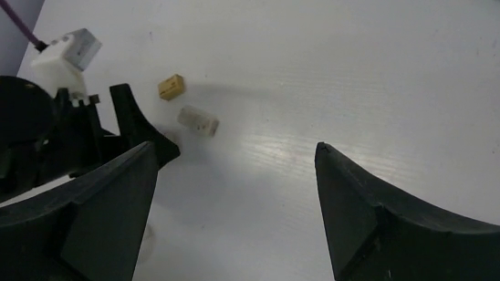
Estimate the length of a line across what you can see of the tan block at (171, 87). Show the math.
Real size ≈ 3.7 cm
Opposite edges: (159, 94), (184, 81)
Apparent size = √((184 - 159)² + (94 - 81)²) = 28 px
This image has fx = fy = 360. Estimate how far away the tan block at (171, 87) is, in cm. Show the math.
Distance = focal length · real size / apparent size = 360 · 3.7 / 28 = 47.6 cm
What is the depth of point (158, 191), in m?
0.435
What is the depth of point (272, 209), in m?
0.351
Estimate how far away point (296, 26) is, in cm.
39.4
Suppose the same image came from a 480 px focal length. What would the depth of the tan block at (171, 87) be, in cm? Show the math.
Distance = focal length · real size / apparent size = 480 · 3.7 / 28 = 63.4 cm
